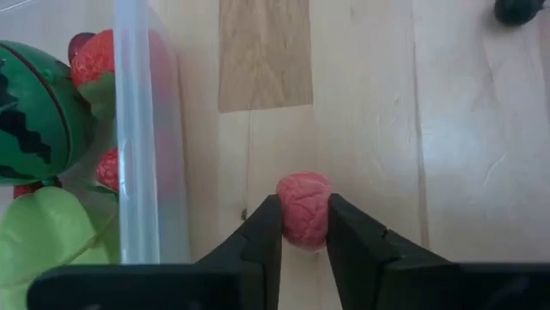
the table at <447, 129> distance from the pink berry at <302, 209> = 6.8 centimeters
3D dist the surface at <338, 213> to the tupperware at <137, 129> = 6.8 centimeters
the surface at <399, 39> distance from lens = 11.9 centimeters
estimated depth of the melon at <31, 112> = 10.3 centimeters
